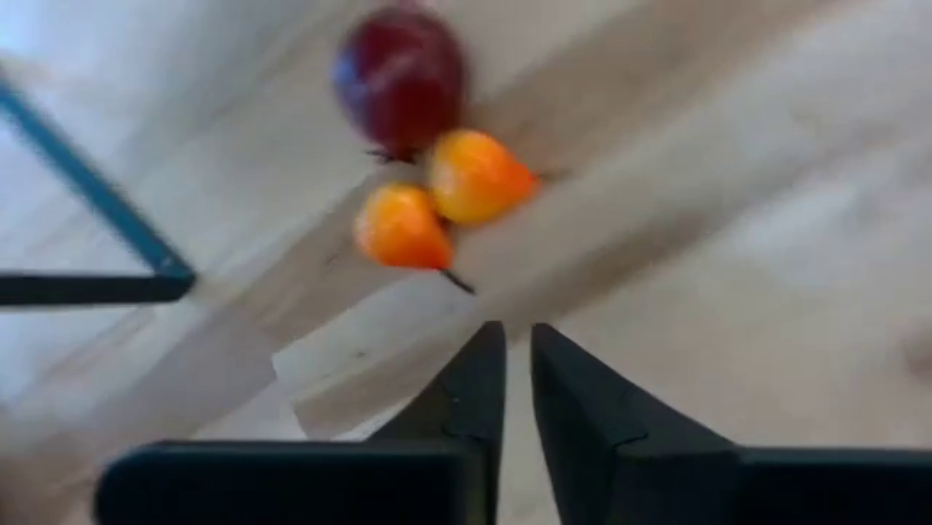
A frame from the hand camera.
Seen from the camera, the dark red fruit lies at a depth of 5.9 inches.
The gripper's vertical error to the dark red fruit, expressed in its own frame, is 2.4 inches up.
The dark red fruit is positioned to the gripper's left.
